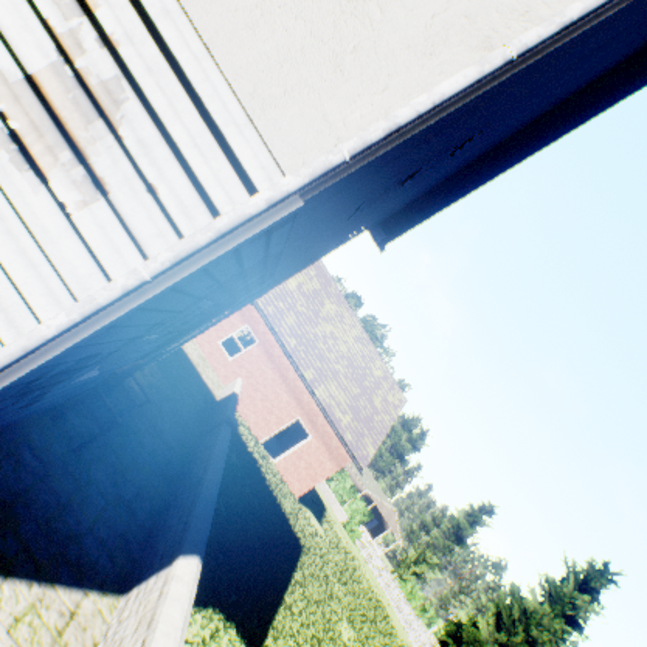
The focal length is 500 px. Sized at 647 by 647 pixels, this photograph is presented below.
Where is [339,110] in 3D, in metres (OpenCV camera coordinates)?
(0.09, -1.25, 2.98)

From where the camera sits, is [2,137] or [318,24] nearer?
[2,137]

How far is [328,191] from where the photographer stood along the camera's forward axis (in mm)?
3156

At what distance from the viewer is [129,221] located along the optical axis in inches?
111

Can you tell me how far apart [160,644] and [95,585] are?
1.49m

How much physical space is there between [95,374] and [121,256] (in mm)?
3242

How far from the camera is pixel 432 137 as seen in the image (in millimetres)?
3644

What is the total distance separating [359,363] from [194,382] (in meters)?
12.0

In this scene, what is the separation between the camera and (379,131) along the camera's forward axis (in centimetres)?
288

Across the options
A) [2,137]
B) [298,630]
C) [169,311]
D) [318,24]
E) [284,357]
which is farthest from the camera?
[284,357]

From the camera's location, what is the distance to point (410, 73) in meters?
3.04

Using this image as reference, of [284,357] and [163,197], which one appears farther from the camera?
[284,357]

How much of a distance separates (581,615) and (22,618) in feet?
101

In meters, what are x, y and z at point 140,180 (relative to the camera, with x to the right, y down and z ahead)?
(-1.04, -0.81, 2.83)

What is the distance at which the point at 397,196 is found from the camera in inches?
297

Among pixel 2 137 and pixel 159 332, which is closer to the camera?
pixel 2 137

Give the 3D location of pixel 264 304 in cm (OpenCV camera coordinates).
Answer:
(-274, -82, 2278)

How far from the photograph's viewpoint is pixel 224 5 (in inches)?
114

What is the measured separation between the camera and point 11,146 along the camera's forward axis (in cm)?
274

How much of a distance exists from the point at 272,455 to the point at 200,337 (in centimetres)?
715

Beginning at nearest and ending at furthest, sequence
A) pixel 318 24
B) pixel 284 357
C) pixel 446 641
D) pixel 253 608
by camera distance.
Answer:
pixel 318 24, pixel 253 608, pixel 284 357, pixel 446 641

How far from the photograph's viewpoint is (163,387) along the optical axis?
12.4 meters

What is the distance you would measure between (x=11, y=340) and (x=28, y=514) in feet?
9.57
